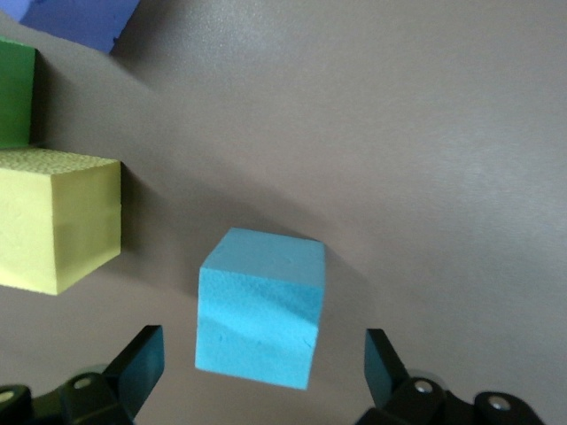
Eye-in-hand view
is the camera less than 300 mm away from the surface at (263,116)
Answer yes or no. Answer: Yes.
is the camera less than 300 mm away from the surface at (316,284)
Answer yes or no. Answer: Yes.
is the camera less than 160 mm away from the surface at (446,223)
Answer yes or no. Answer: No.
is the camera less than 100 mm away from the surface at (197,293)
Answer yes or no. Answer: No.
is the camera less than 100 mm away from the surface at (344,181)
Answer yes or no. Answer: No.
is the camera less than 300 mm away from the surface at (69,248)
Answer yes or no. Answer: Yes.
